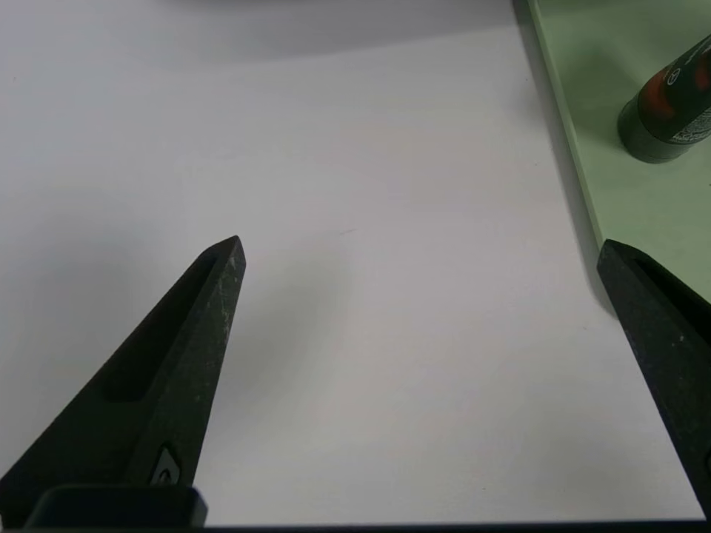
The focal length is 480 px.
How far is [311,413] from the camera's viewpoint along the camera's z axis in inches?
10.46

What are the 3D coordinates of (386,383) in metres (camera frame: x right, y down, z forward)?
(0.018, 0.066, 0.268)

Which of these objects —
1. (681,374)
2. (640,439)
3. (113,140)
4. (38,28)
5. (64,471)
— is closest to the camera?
(64,471)

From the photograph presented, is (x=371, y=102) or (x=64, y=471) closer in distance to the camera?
(x=64, y=471)

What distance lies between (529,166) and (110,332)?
0.888 feet

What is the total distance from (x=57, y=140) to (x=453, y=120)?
9.93 inches

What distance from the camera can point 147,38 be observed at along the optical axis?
0.329 metres

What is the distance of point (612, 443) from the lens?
0.836ft

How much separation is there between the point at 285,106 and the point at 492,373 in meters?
0.210

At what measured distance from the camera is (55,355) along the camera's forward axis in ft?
0.916

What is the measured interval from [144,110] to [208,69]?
0.163ft

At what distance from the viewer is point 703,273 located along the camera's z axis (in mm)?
274

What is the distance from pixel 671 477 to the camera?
0.249 m

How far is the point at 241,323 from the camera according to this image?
0.279 meters

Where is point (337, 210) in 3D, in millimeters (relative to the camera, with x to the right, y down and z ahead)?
(-10, -34, 294)

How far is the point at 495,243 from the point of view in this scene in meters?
0.286

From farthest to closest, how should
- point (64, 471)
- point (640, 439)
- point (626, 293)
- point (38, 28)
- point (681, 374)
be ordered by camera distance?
point (38, 28)
point (640, 439)
point (626, 293)
point (681, 374)
point (64, 471)

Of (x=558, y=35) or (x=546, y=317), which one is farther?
(x=558, y=35)

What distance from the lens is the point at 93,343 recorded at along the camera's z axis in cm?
28.0

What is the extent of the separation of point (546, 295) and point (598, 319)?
0.033m

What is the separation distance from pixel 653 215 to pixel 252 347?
0.840ft

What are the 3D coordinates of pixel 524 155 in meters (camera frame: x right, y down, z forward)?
(0.109, -0.071, 0.299)

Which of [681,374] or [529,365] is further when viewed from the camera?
[529,365]
